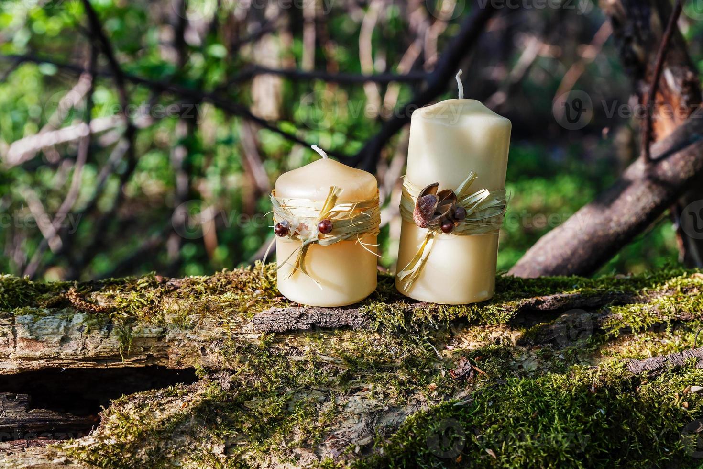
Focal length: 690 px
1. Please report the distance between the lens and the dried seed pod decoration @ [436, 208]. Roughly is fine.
Depth: 47 cm.
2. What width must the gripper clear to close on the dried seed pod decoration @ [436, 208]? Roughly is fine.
The dried seed pod decoration @ [436, 208]: about 3 cm.
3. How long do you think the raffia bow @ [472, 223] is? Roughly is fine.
around 9 cm
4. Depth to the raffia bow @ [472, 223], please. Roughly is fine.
Its depth is about 48 cm.
